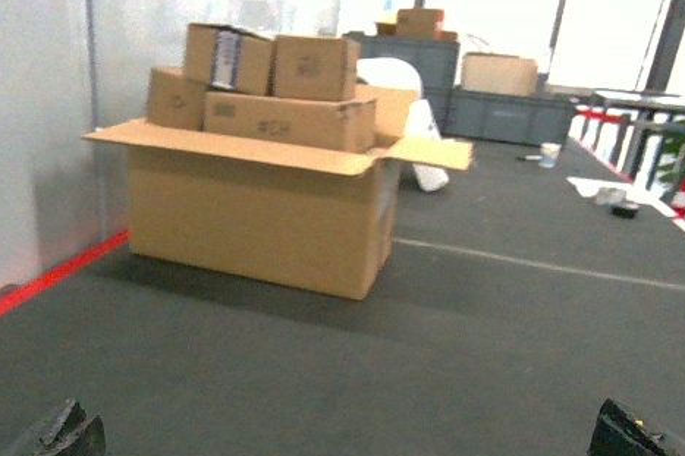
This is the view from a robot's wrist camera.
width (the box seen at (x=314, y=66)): 12.8 cm.
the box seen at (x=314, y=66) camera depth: 95.9 cm.
